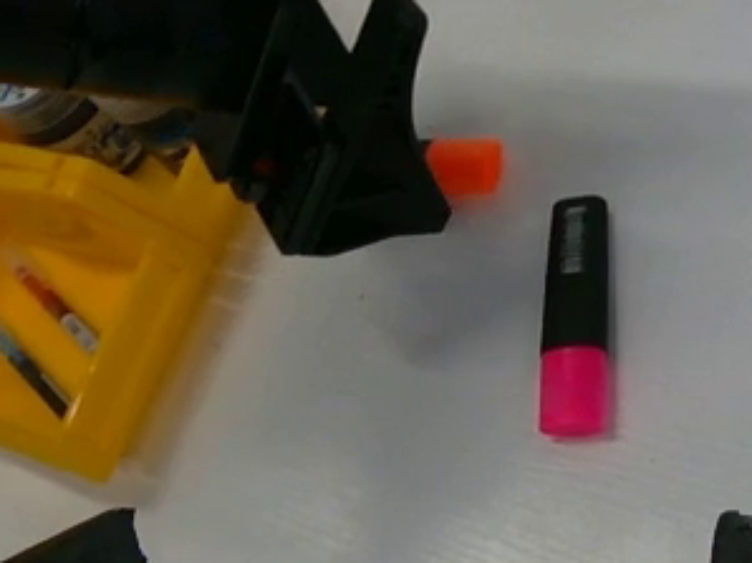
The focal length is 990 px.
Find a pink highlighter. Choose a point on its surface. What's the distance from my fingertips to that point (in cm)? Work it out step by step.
Where the fingertips would meet: at (424, 537), depth ≈ 14.9 cm
Pink highlighter: at (574, 390), depth ≈ 38.4 cm
Ahead = object depth − fingertip depth = 38.4 − 14.9 = 23.5 cm
Right of the fingertips ≈ 4.8 cm
Down from the fingertips ≈ -2.7 cm
Total distance = √(ahead² + right² + down²) = √(23.5² + 4.8² + (-2.7)²) = 24.1 cm
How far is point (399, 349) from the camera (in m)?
0.437
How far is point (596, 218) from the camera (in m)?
0.412
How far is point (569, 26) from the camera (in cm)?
46.7
